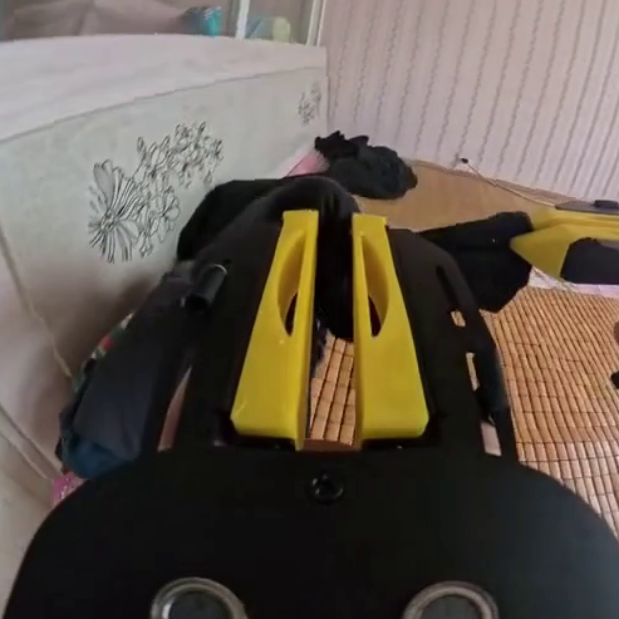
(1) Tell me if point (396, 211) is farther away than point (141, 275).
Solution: yes
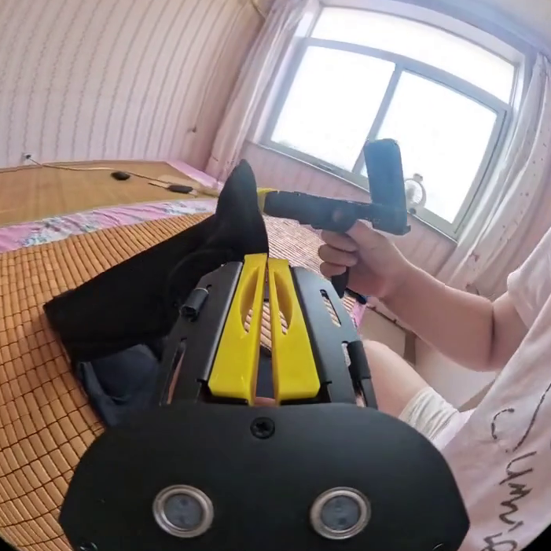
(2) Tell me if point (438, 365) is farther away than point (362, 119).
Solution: no
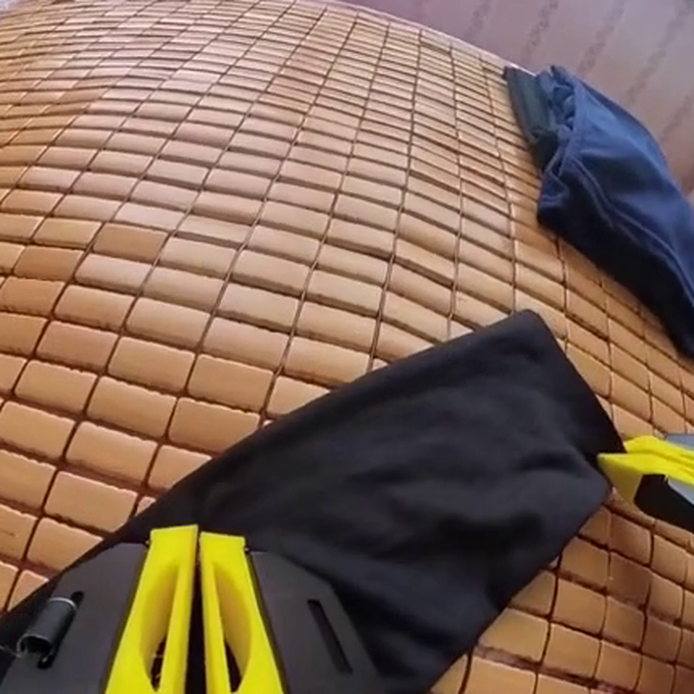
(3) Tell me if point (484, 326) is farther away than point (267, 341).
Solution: yes
